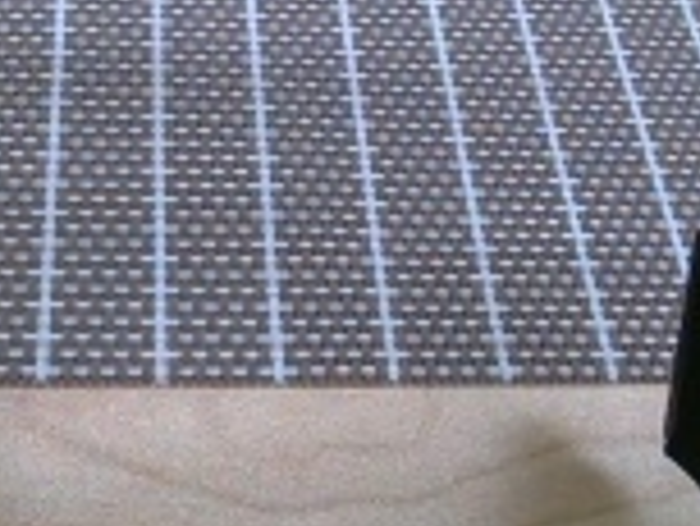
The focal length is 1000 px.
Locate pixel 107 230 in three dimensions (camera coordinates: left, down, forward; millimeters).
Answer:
(28, -4, 112)

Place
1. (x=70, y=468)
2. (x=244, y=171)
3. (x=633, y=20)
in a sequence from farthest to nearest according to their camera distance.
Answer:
(x=633, y=20) → (x=244, y=171) → (x=70, y=468)

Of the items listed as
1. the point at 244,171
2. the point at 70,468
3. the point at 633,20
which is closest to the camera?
the point at 70,468

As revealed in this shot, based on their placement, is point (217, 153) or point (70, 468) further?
point (217, 153)

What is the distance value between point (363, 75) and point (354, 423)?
0.048m

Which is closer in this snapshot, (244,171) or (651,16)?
(244,171)

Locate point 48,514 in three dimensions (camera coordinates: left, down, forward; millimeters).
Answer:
(30, 25, 96)

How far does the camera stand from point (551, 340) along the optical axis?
0.387ft

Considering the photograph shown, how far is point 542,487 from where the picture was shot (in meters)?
0.109

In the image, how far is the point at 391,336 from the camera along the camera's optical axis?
11.4 centimetres

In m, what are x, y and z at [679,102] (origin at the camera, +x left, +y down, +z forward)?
(-0.044, -0.022, 0.140)

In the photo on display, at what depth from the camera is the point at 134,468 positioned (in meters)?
0.100

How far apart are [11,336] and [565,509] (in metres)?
0.061

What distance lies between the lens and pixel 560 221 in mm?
126

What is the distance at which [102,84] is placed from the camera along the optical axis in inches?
4.80

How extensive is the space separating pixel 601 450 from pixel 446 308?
2.2 centimetres

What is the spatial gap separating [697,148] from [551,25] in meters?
0.026

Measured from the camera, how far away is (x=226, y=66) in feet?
0.418

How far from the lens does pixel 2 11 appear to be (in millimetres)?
124

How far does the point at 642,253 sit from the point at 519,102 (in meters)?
0.025

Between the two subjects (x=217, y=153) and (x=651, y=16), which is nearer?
(x=217, y=153)

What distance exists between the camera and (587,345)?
0.118 meters

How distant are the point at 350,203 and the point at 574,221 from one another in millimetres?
28
